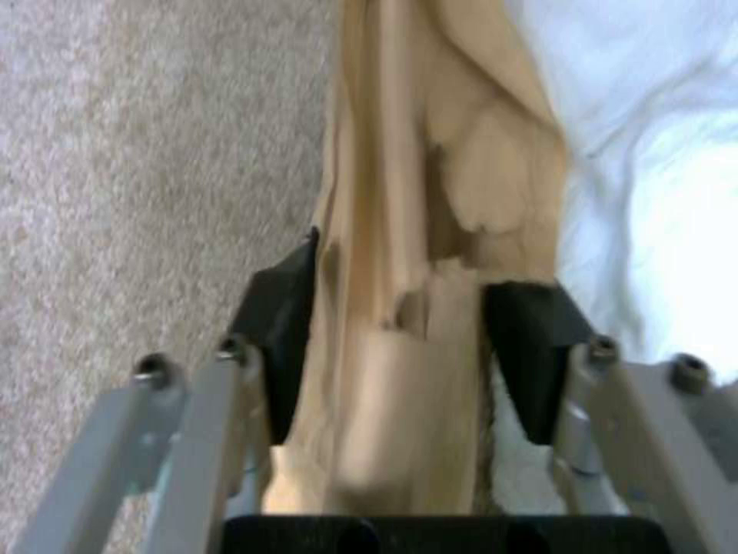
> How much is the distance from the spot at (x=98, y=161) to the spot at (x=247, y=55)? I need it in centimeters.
approx. 9.5 centimeters
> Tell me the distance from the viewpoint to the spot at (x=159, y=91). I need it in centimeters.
approx. 20.2 centimeters
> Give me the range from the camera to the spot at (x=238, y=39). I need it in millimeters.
approx. 201 millimeters
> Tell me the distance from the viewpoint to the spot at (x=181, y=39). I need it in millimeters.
approx. 207 millimeters
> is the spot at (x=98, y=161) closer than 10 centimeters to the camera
no
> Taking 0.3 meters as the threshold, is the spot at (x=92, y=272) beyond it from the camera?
no
